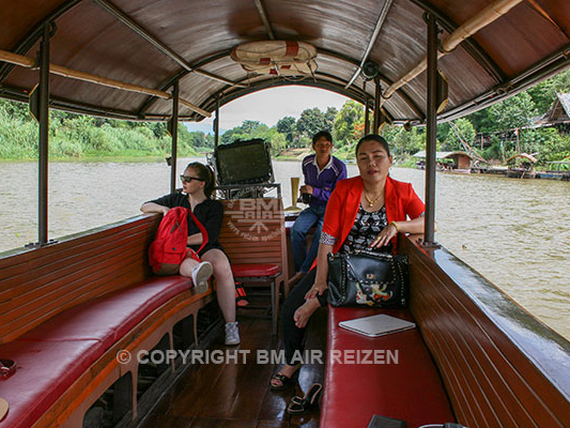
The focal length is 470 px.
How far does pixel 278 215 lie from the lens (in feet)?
14.1

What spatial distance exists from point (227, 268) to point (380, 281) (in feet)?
4.85

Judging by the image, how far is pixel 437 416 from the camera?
61.7 inches

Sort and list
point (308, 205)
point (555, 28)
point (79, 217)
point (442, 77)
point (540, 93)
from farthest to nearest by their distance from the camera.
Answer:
point (79, 217), point (540, 93), point (308, 205), point (442, 77), point (555, 28)

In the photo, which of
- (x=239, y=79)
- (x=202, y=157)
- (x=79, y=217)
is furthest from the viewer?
(x=79, y=217)

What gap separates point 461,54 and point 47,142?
278 centimetres

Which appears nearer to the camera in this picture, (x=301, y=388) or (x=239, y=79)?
(x=301, y=388)

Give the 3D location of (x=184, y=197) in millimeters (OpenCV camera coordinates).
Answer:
(-850, -140, 3902)

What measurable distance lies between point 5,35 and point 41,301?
1.53 m

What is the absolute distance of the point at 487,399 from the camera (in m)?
1.21

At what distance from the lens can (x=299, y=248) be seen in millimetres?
4747

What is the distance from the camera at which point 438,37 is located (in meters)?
3.03

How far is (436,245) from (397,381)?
98 centimetres

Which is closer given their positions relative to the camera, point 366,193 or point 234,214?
point 366,193

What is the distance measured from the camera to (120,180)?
31.5 metres

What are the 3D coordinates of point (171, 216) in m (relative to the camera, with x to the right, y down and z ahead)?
(-0.88, 0.02, 3.57)

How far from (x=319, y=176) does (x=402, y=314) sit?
2.19m

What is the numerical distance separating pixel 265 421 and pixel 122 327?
911 mm

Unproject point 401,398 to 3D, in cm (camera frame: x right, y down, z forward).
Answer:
(41, 65, 169)

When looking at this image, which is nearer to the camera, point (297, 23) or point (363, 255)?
point (363, 255)

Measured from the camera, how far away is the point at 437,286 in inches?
76.9

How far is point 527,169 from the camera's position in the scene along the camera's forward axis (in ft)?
72.9

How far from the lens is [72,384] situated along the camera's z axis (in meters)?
1.77
